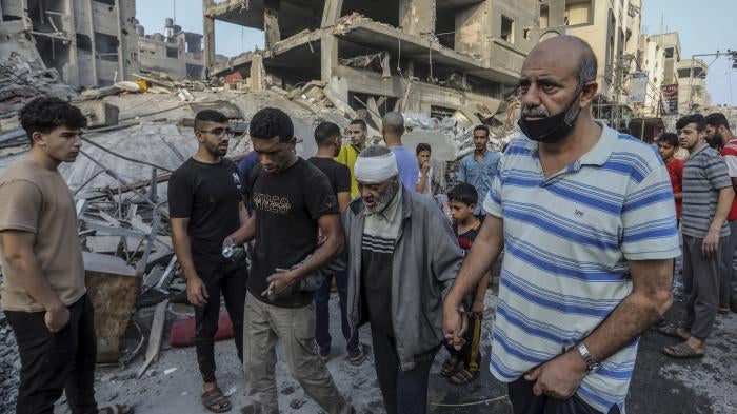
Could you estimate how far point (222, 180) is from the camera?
299cm

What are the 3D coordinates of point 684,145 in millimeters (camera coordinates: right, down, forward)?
(2871, -554, 3707)

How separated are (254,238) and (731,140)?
177 inches

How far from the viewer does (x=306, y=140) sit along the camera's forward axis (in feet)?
27.7

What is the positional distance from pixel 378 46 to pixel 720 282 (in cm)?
1586

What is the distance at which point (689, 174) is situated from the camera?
12.3 ft

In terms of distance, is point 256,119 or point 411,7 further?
point 411,7

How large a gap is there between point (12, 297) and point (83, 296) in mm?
346

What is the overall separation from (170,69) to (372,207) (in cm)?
4775

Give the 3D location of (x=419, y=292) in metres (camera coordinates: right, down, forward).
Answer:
(0.27, 0.45, 2.16)

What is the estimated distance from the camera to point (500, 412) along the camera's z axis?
9.62ft

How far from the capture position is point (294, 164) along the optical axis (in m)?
2.45

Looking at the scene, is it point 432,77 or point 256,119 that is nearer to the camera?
point 256,119

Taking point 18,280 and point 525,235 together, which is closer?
point 525,235

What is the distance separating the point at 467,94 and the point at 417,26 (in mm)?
5607

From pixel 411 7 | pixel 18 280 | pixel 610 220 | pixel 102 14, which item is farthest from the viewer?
pixel 102 14

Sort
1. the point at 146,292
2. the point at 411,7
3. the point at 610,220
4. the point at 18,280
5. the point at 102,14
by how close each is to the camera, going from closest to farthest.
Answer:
the point at 610,220 < the point at 18,280 < the point at 146,292 < the point at 411,7 < the point at 102,14

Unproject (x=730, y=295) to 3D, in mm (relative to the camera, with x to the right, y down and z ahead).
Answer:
(3994, 977, 4512)

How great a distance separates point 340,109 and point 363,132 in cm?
1008

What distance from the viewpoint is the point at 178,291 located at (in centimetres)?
481

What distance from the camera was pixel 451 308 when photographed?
5.79 ft

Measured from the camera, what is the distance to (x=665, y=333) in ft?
13.2

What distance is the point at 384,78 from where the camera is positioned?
1756 centimetres
